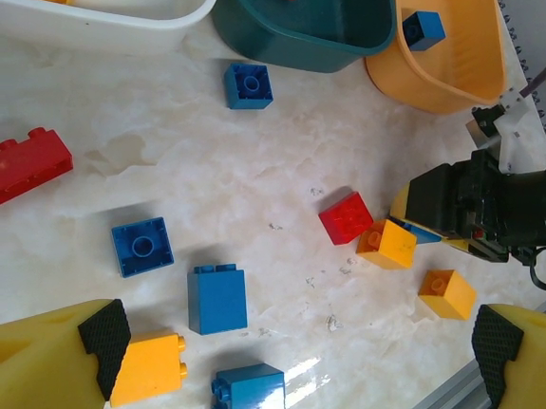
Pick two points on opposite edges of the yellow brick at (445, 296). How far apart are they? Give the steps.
Physical size ≈ 4.2 cm
Edges: (433, 309), (464, 279)
Size in the image = sqrt((464 - 433)^2 + (309 - 279)^2) = 43 px
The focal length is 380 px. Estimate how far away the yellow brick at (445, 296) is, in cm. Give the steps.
Distance from the camera = focal length * physical size / size in the image = 380 * 4.2 / 43 = 37.1 cm
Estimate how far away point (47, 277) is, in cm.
22.7
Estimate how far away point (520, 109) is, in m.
0.323
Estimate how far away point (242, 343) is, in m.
0.276
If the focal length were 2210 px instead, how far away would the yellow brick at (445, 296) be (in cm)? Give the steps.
Distance from the camera = focal length * physical size / size in the image = 2210 * 4.2 / 43 = 215.9 cm
